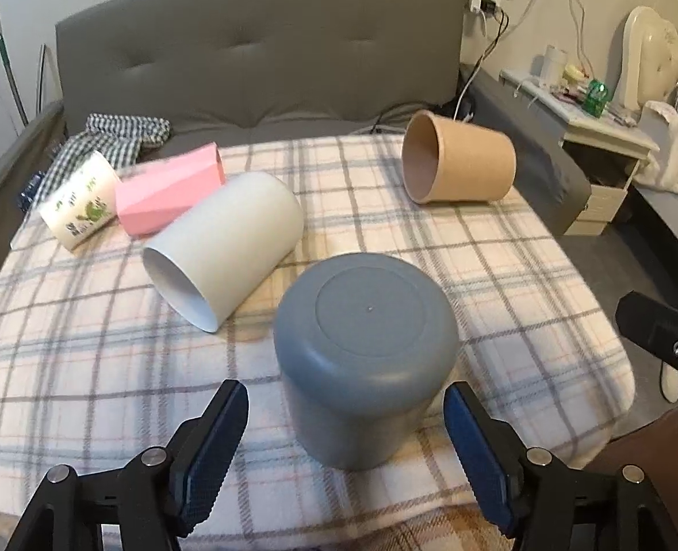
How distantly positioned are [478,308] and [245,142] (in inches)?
29.13

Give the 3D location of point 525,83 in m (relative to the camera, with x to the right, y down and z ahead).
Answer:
(0.573, -0.605, 0.869)

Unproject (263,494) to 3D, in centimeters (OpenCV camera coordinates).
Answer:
(-4.1, 11.5, 15.8)

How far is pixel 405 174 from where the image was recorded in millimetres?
349

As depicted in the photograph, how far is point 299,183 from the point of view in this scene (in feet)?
1.136

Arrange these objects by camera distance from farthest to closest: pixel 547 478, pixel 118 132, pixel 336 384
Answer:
pixel 118 132, pixel 336 384, pixel 547 478

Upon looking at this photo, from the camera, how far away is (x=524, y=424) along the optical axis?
18.6cm

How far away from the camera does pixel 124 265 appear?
265 millimetres

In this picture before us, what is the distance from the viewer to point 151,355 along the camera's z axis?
21.1 centimetres

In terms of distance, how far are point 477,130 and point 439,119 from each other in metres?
0.042

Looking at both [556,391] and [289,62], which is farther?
[289,62]

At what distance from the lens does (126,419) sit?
0.588 feet

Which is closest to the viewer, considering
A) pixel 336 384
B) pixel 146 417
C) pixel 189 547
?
pixel 336 384

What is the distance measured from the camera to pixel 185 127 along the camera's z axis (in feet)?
2.795

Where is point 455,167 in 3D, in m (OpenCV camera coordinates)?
(0.098, -0.092, 0.277)

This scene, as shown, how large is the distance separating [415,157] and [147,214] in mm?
260

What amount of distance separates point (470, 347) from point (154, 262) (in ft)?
0.724

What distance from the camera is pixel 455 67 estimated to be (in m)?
0.825

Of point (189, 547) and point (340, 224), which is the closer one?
point (189, 547)

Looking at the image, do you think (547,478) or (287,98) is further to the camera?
(287,98)

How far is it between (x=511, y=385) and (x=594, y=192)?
1.106m

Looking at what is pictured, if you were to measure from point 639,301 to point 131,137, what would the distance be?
1.033m

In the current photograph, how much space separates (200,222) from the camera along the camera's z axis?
0.654 ft
